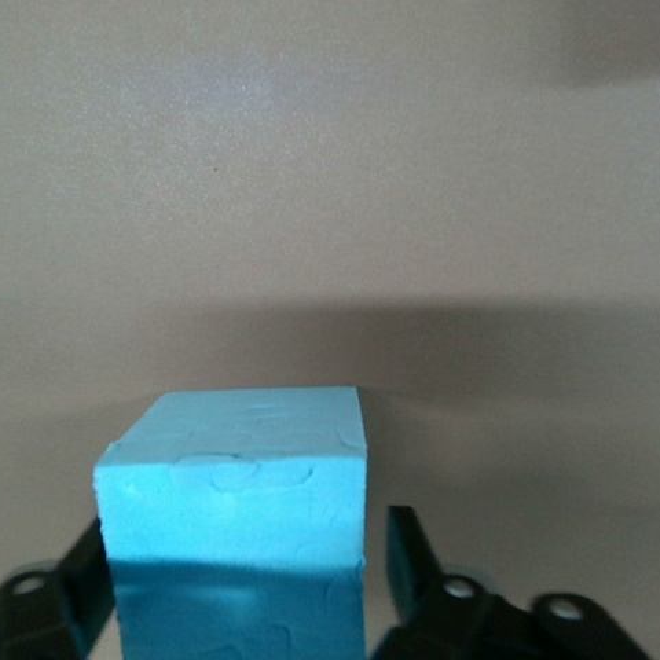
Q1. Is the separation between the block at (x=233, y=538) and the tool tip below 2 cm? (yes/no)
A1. no

